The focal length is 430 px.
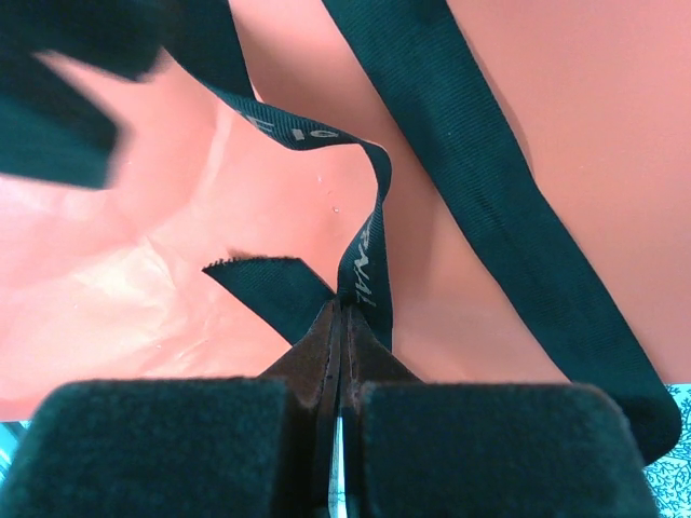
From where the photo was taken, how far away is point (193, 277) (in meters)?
0.15

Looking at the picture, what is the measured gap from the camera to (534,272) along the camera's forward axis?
0.13m

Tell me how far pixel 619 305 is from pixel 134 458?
15.2cm

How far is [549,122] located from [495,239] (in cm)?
3.7

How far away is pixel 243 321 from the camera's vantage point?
15.9 centimetres

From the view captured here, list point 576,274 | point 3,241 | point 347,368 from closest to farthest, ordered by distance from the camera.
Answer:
point 347,368 → point 576,274 → point 3,241

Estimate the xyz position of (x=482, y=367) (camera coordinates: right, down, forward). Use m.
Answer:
(0.051, 0.042, 0.161)

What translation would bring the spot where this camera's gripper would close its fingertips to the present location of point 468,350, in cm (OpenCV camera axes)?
(4.7, 1.6, 1.0)

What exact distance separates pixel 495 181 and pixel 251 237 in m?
0.08

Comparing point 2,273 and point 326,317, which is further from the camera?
point 2,273

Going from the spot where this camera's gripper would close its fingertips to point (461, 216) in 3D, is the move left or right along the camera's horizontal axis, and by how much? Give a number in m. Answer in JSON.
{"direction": "right", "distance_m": 0.037}

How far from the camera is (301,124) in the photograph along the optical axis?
4.62 inches

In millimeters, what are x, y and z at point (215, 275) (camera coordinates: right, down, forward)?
(-47, 7, 152)

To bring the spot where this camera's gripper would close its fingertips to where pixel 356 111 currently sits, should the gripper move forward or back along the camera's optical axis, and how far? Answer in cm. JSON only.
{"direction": "back", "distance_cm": 2.4}

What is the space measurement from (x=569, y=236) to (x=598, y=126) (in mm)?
33

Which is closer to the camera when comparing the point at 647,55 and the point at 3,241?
the point at 647,55

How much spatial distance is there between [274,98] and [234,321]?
82mm

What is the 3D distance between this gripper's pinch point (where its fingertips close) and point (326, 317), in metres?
0.03

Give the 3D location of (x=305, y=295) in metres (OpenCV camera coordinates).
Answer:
(-0.014, 0.013, 0.144)

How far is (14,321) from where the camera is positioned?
170 mm

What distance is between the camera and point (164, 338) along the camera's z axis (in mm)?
167

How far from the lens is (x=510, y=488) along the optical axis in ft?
0.10

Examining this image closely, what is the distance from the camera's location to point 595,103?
0.12m

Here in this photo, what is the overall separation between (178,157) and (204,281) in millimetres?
45

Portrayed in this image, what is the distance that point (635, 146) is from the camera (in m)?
0.12

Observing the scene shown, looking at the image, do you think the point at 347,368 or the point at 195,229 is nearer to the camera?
the point at 347,368

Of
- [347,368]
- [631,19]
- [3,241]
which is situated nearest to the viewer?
[347,368]
